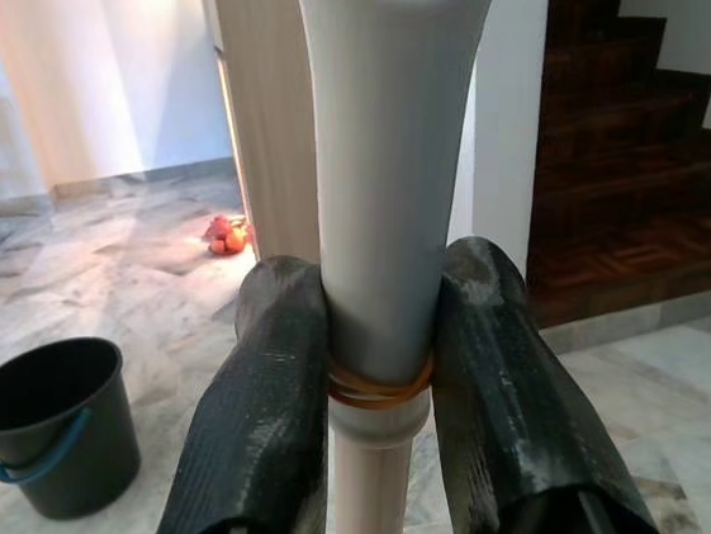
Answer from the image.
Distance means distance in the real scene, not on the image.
1. What's the length of the vector from the spot at 355,414 to the spot at 230,76?
1.249 m
2. depth of the spot at 230,76
1.207 m.
3. From the viewpoint of this shot, is the white broom handle located at 383,189 under 0.18 m away?
Yep.
4. Is the spot at 333,76 more remote from the camera than the spot at 432,329?
Nope.
5. the spot at 85,421 vs the spot at 355,414, which is further away
The more distant is the spot at 85,421.
